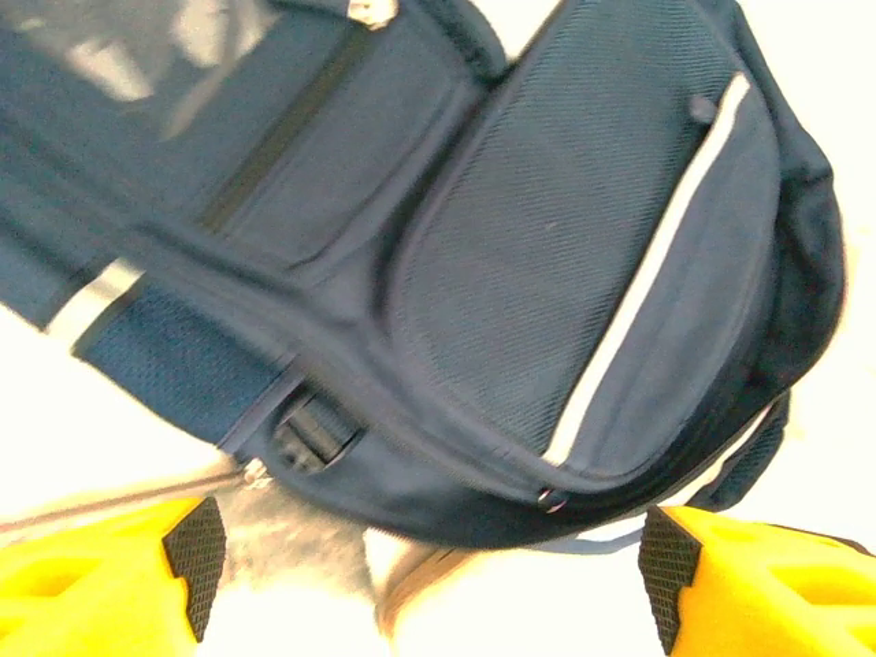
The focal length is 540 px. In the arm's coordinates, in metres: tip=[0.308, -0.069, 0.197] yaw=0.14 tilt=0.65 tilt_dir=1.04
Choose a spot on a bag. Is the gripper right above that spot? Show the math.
Bag: pixel (494, 304)
Going straight down, the gripper lands at: (288, 427)
Offset right in the picture: about 0.073 m
Offset up in the picture: about 0.050 m
Picture right, in the arm's axes = (cos(yaw), sin(yaw)) = (cos(0.14), sin(0.14)) = (0.990, 0.140)
Picture up, in the arm's axes = (-sin(yaw), cos(yaw)) = (-0.140, 0.990)
Move = offset right * picture right + offset up * picture up = 0.073 * (0.990, 0.140) + 0.050 * (-0.140, 0.990) = (0.065, 0.060) m
New position = tip + move = (0.308, -0.069) + (0.065, 0.060) = (0.373, -0.009) m
Distance to move = sqrt(0.065^2 + 0.060^2) = 0.088 m
Lined up (within 0.02 m)? 0.088 >= 0.02, so no
